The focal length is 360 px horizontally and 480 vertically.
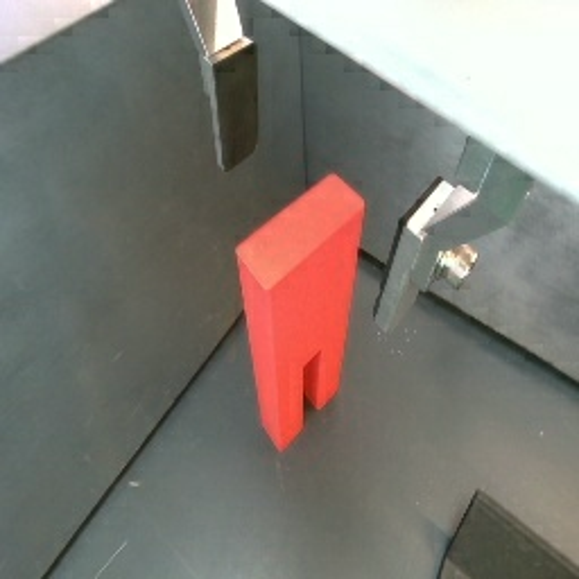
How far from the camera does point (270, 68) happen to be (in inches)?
13.88

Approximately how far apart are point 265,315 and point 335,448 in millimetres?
140

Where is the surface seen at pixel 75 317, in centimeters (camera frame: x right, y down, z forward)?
(-14.4, 1.4, 24.5)

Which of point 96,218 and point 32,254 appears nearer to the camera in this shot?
point 32,254

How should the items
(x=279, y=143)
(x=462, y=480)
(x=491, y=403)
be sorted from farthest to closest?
1. (x=279, y=143)
2. (x=491, y=403)
3. (x=462, y=480)

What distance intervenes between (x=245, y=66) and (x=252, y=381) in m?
0.210

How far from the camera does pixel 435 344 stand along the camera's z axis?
30.8 cm

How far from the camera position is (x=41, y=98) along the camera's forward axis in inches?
9.43

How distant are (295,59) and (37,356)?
312mm

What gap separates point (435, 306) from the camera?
0.327m

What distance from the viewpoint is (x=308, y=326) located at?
19.5cm

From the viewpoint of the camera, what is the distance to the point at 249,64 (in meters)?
0.124

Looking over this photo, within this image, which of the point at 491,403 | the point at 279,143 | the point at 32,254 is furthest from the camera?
the point at 279,143

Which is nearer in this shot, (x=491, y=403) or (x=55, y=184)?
(x=55, y=184)

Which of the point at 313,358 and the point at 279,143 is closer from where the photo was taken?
the point at 313,358

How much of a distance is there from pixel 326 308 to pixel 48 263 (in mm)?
188

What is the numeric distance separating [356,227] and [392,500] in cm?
15.9

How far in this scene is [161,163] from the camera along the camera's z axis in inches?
11.20

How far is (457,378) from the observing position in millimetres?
293

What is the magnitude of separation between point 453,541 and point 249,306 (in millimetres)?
176

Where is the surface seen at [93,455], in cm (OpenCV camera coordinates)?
(-13.3, 8.7, 24.8)

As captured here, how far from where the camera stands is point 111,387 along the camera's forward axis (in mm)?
256

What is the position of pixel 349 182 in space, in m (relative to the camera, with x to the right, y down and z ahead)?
(0.067, -0.083, 0.358)
